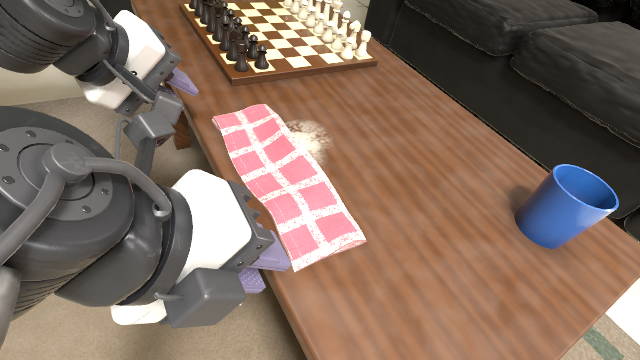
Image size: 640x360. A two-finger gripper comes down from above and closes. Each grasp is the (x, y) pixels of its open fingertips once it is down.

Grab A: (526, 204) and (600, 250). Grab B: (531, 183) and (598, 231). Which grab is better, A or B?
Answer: B

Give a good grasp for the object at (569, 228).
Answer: [[537, 179], [602, 225]]

